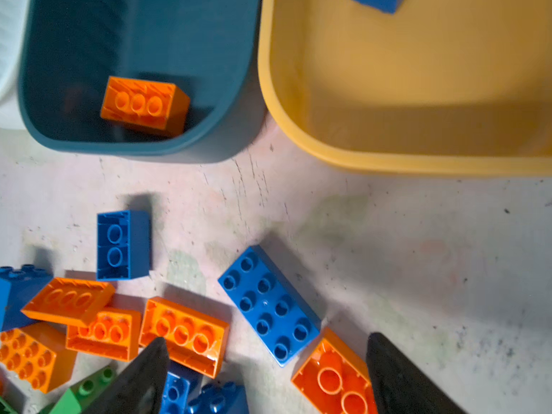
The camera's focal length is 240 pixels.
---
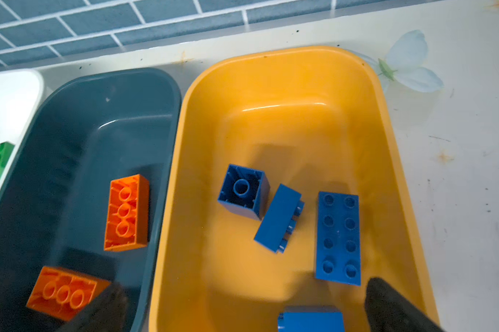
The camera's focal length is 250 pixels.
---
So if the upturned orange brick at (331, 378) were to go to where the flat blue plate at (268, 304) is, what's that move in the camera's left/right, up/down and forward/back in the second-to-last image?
3.5 cm to the left; 3.4 cm up; 1.3 cm forward
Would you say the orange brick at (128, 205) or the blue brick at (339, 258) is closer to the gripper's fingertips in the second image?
the blue brick
